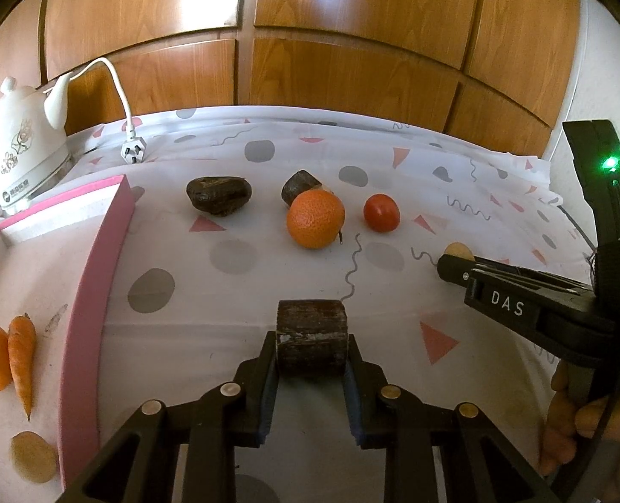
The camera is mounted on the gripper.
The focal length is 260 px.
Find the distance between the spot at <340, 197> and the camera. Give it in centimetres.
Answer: 23.1
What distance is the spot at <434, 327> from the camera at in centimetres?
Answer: 13.8
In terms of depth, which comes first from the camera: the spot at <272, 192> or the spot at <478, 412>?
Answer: spot at <478, 412>
